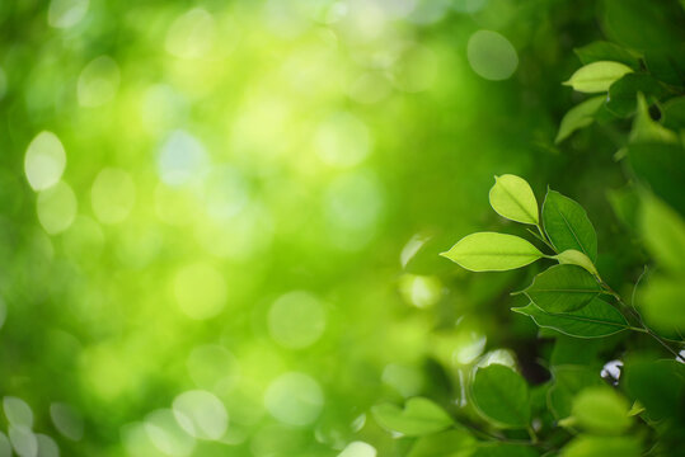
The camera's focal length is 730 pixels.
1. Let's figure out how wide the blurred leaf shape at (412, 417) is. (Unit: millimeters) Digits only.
20
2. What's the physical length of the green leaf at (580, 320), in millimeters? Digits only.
53
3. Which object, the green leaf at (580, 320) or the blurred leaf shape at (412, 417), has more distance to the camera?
blurred leaf shape
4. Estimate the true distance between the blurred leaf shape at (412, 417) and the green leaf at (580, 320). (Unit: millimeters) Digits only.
105
